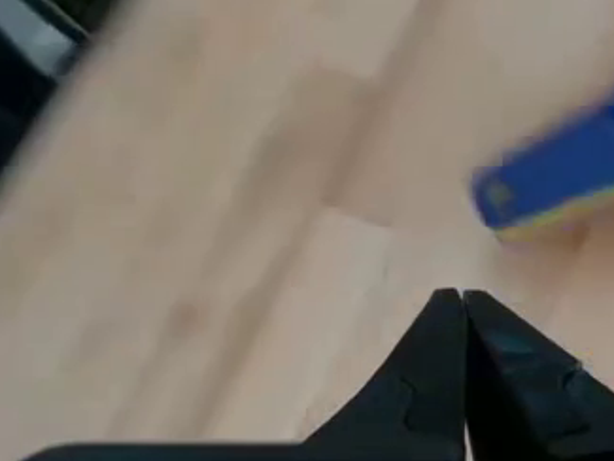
Looking at this photo, what's the depth of the surface at <407, 405> in cm?
6.5 cm
Estimate the distance from the camera to the surface at <172, 2>. Answer in cm.
41.8 cm
depth from camera for the surface at <61, 271>
Answer in cm.
37.6 cm
